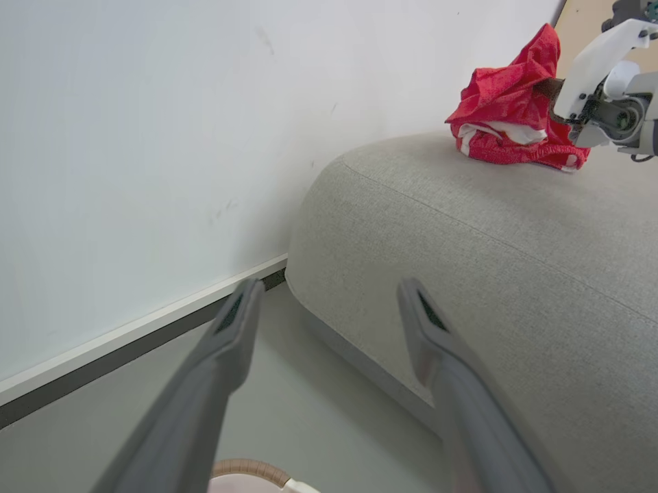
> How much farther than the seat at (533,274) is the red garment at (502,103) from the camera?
7.1 cm.
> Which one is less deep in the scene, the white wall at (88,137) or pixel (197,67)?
The white wall at (88,137).
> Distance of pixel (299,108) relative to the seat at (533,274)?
40.3 cm.
